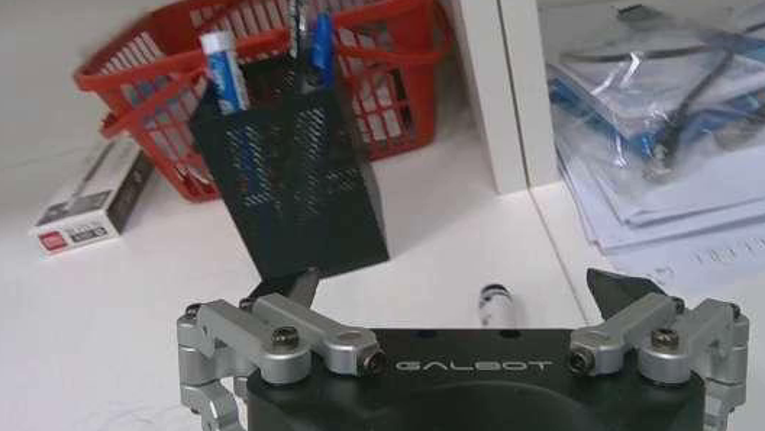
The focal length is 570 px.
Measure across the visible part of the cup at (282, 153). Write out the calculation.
Real span ≈ 12.3 cm
Opposite edges: (255, 63), (317, 269)
Span in the image = √((317 − 255)² + (269 − 63)²) = 215 px
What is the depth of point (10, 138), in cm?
55.2
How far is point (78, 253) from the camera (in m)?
0.400
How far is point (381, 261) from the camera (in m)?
0.319
